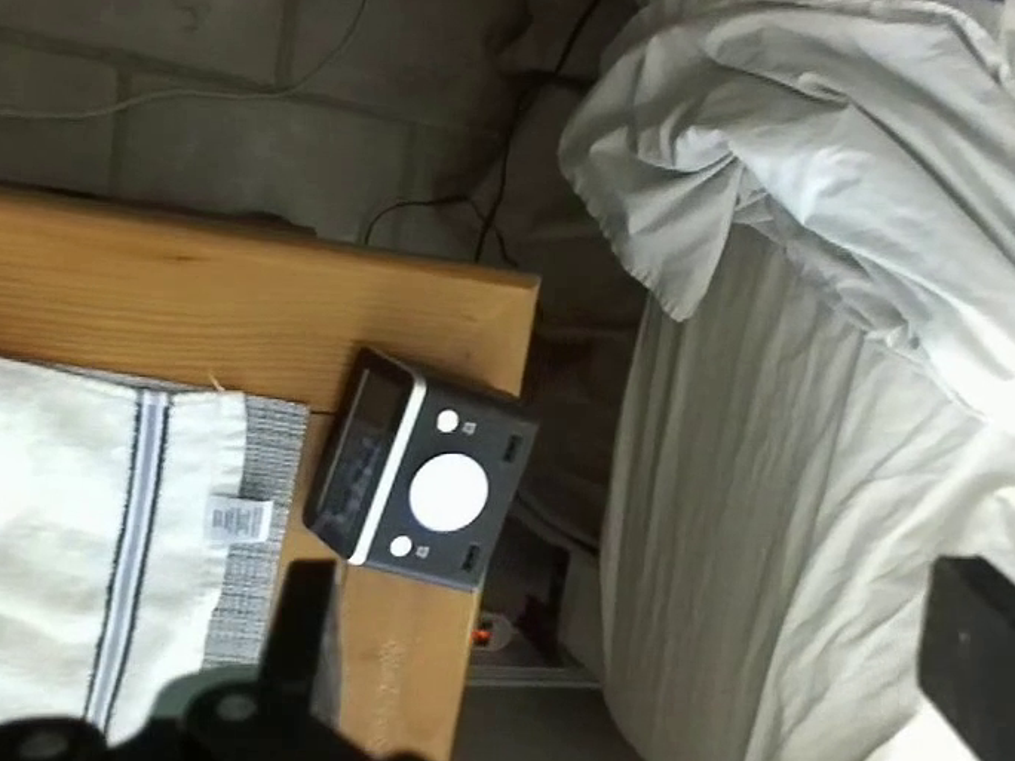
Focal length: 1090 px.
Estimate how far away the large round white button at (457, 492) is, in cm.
55.2
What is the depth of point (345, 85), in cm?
115.1
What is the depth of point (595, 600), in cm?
109.2
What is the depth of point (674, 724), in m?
0.901
